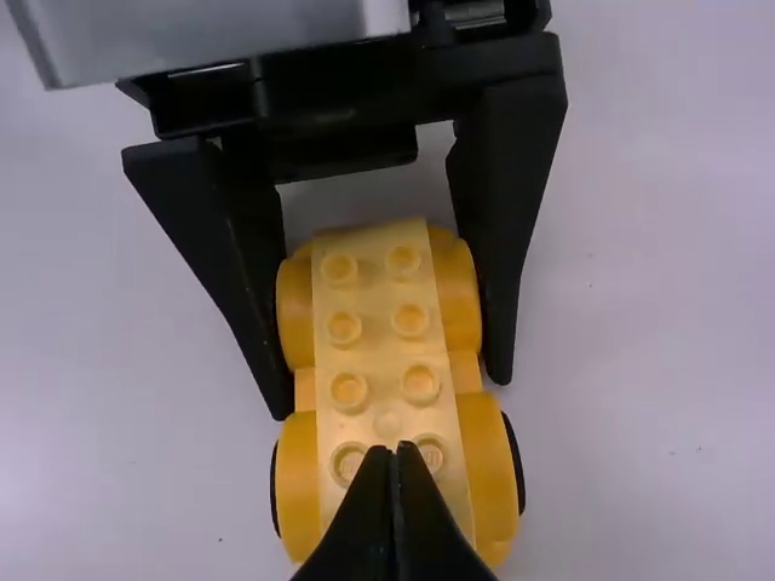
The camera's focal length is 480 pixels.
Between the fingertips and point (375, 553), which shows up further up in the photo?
the fingertips
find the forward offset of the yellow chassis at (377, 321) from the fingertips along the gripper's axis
~3.1 cm
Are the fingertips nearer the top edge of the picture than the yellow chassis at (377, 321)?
no
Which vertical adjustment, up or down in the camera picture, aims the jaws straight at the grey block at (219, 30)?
up
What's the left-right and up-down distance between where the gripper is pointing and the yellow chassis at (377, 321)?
left by 0.4 cm, then up by 1.7 cm
